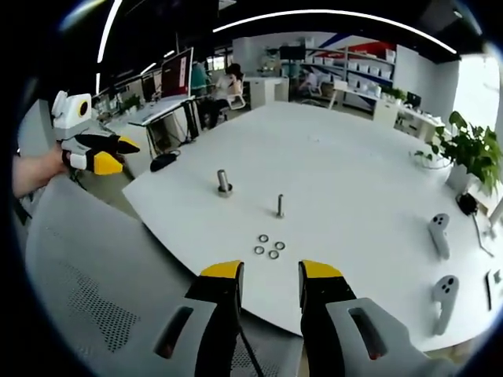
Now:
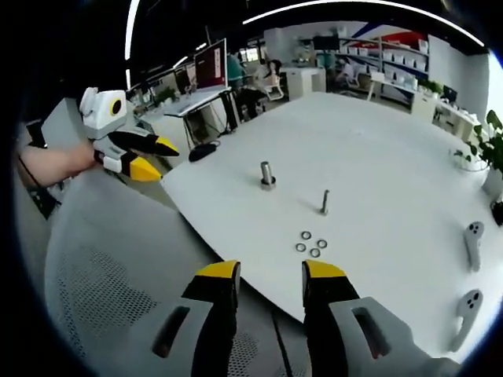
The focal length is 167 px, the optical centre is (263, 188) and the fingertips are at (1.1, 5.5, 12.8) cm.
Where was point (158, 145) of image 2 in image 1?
[120, 143]
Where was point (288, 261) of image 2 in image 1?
[249, 264]
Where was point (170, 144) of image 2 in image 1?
[131, 141]
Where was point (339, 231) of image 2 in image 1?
[297, 232]
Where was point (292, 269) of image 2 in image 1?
[253, 272]
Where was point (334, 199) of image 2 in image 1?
[290, 203]
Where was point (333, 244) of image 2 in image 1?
[291, 245]
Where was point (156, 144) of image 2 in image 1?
[118, 142]
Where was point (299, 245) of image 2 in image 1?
[258, 248]
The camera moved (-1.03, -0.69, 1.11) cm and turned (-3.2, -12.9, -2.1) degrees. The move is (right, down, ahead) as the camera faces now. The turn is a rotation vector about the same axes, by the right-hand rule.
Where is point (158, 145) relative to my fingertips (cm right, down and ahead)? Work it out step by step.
Match in image 1: (120, 143)
Lens distortion: too large to triangulate
Depth by eye ≈ 22.3 cm
Right of the camera ≈ -17.0 cm
Down from the camera ≈ -6.9 cm
From the fingertips = (right, down, depth) − fingertips = (-17.0, -6.9, 22.3) − (1.1, 5.5, 12.8) = (-18.1, -12.4, 9.5) cm
Between the fingers? no
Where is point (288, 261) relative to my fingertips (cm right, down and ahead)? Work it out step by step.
Match in image 1: (249, 264)
Lens distortion: small
Corrected for the turn = (249, 264) rotated by (3.2, 12.9, 2.1) degrees = (284, 253)
Disparity in y = 253 − 261 = -8 px, too small to triangulate
Depth by eye ≈ 25.4 cm
Right of the camera ≈ 4.1 cm
Down from the camera ≈ 12.2 cm
From the fingertips = (right, down, depth) − fingertips = (4.1, 12.2, 25.4) − (1.1, 5.5, 12.8) = (3.0, 6.7, 12.6) cm
Between the fingers? no
